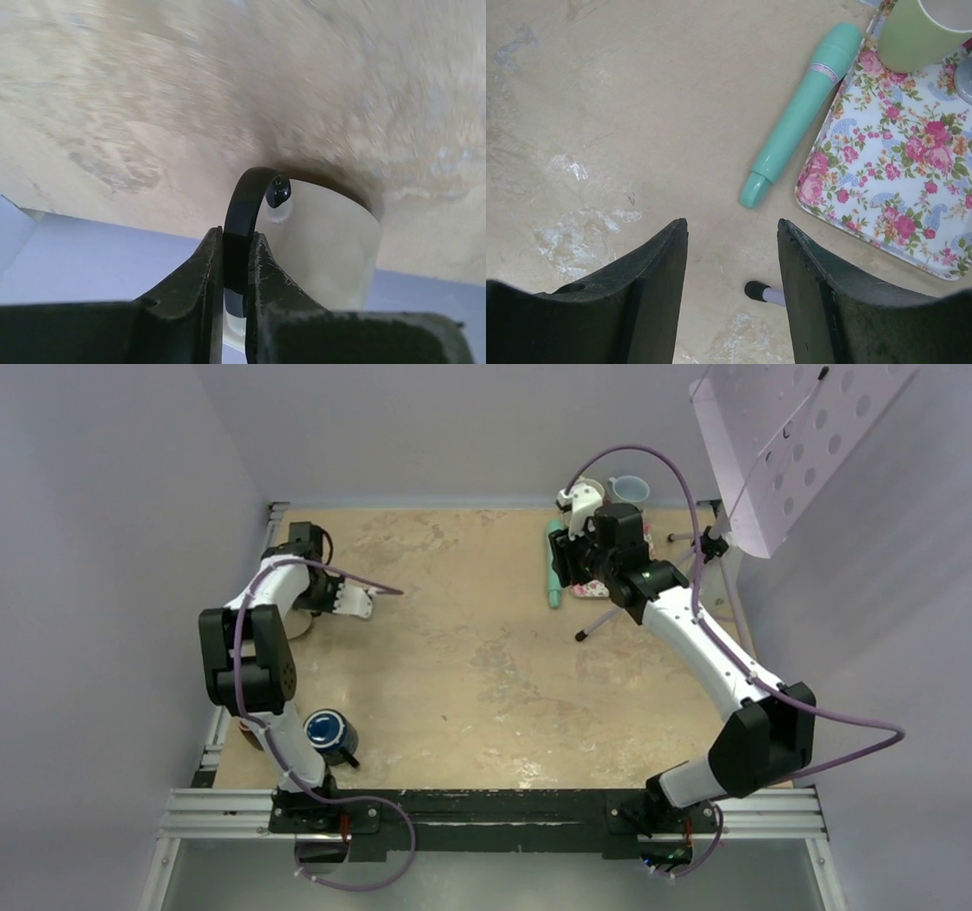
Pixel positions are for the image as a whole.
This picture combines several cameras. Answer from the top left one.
Q1. Is the point at (159, 245) more remote from the camera than the mug near (325, 243)? (Y/N)
A1. Y

Q2. From this vantage point, how far off is the point at (37, 136)?
A2. Estimated at 23.7 centimetres.

Q3. The point at (281, 146) is how far from the camera?
A3. About 17.3 centimetres from the camera.

Q4. The mug near (325, 243) is how far from the black loop handle near (240, 199)?
A4. Roughly 4.7 centimetres.

Q5. What is the distance between the camera and the black loop handle near (240, 199)?
A5. Its depth is about 13.4 centimetres.

Q6. Looking at this photo, is the point at (213, 41) farther from the camera than the point at (142, 155)? (Y/N)
A6. N

